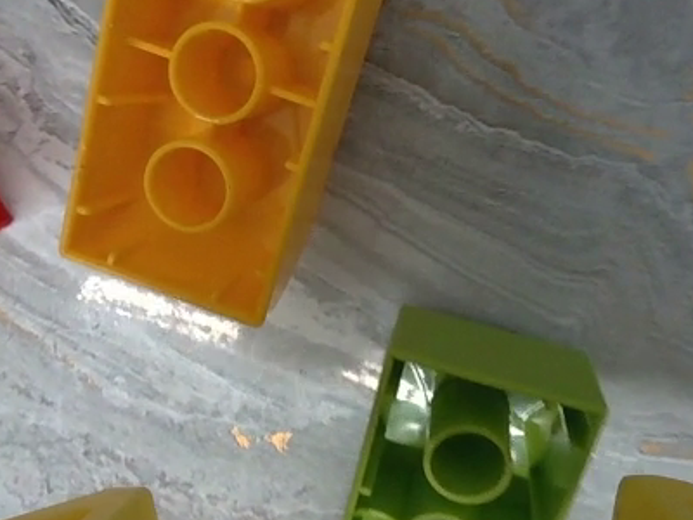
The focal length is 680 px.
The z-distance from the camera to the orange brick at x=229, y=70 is 3.7 in.
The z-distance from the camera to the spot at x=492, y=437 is 3.9 in.
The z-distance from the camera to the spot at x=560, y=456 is 4.0 in.
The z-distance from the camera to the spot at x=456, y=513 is 4.0 in.
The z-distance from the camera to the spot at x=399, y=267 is 4.5 in.
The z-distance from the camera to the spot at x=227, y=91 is 3.7 in.
